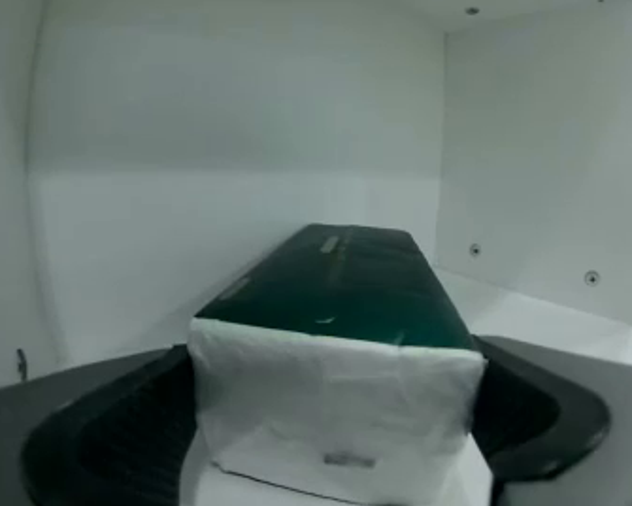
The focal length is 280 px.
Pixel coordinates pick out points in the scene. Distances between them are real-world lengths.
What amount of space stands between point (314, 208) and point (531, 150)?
226mm

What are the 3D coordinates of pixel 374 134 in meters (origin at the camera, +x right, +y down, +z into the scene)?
(0.053, -0.106, 0.240)

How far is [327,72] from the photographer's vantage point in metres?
0.193

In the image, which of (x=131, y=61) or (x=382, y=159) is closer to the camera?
(x=131, y=61)

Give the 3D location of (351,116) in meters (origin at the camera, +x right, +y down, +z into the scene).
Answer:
(0.030, -0.114, 0.219)

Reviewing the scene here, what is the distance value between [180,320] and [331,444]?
0.436ft

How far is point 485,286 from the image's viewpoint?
0.296 metres

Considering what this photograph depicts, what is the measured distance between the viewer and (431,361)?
0.282ft

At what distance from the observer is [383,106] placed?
9.33 inches

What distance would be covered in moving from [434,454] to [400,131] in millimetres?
260

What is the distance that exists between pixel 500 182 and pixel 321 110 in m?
0.207

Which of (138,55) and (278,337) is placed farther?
(138,55)

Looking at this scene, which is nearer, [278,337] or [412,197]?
[278,337]

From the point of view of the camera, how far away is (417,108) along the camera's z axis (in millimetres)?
265

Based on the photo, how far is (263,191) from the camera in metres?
0.195

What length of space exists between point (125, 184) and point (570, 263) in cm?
36.4

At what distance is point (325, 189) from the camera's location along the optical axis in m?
0.226

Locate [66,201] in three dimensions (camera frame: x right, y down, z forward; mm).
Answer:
(-138, -23, 127)

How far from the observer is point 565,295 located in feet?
0.751

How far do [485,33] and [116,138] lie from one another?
362 mm

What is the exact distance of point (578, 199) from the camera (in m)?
0.203

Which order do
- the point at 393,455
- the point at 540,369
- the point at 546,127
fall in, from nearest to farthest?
1. the point at 540,369
2. the point at 393,455
3. the point at 546,127

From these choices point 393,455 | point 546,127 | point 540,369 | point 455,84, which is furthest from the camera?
point 455,84
